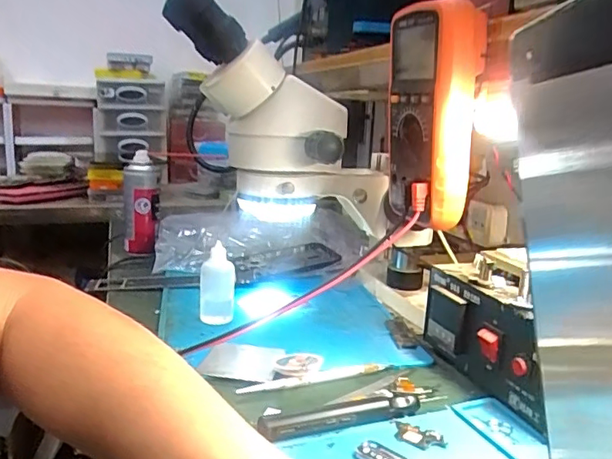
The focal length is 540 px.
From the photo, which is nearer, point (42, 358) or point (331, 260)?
point (42, 358)

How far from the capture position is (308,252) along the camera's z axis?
2.610 feet

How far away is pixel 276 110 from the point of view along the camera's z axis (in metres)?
0.516

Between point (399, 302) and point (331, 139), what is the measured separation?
0.218 meters

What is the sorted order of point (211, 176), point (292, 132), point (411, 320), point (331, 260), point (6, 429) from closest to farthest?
1. point (292, 132)
2. point (411, 320)
3. point (331, 260)
4. point (211, 176)
5. point (6, 429)

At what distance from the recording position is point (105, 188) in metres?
1.046

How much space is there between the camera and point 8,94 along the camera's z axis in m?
1.269

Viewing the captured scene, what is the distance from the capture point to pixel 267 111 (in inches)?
20.41

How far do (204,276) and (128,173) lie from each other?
0.299 metres

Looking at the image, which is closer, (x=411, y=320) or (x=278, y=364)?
(x=278, y=364)

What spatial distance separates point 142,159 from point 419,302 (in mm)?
451

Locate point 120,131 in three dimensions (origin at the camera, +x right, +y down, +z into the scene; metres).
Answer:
(-0.425, -0.225, 1.231)

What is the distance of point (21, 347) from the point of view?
11.80 inches

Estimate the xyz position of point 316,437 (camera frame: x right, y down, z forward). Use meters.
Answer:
(0.007, 0.143, 0.369)

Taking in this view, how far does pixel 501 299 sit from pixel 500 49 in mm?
193

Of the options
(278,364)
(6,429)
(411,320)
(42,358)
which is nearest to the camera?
(42,358)

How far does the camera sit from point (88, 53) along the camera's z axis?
1.207m

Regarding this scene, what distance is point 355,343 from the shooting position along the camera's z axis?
1.767ft

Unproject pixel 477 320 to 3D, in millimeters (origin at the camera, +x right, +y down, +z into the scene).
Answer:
(142, 75, 443)

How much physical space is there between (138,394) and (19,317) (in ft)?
0.297

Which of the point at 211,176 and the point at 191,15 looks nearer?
the point at 191,15

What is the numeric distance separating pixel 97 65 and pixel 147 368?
43.16 inches

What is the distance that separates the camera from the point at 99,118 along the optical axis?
1.250 m
